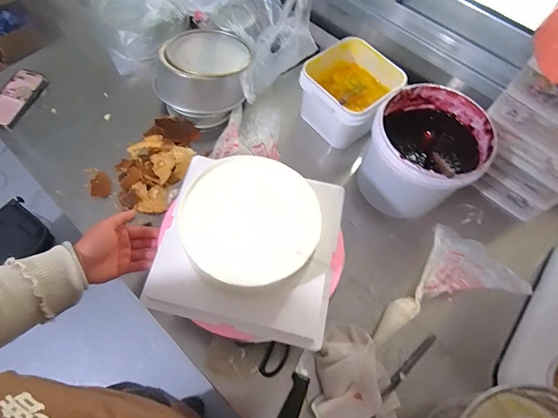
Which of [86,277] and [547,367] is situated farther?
[547,367]

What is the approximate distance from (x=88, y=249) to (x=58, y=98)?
20.45 inches

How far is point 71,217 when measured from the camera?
2.473ft

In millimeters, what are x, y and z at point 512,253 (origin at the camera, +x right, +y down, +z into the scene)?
(542, 101, 946)

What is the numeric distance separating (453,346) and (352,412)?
40.2 cm

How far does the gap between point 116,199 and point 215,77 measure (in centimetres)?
32.1

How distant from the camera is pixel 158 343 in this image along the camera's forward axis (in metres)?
1.321

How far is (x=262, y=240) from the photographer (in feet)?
1.732

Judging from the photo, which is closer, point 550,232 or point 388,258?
point 388,258

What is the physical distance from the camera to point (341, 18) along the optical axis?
1.095 meters

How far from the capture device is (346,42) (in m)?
0.820

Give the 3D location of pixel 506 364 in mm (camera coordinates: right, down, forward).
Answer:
(371, 254, 674)

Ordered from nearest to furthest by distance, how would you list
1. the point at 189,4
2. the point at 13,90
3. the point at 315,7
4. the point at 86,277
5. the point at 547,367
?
the point at 86,277
the point at 547,367
the point at 13,90
the point at 189,4
the point at 315,7

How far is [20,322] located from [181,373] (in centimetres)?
91.4

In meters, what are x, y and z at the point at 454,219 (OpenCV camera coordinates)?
(0.348, 0.020, 0.799)

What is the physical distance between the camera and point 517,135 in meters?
0.697

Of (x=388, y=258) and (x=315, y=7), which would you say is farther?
(x=315, y=7)

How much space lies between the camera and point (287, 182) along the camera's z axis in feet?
1.833

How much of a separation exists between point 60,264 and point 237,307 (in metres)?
0.249

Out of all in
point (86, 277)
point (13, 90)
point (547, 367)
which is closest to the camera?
point (86, 277)

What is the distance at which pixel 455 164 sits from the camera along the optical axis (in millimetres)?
698

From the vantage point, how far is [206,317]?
560 millimetres

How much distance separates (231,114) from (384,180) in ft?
1.164
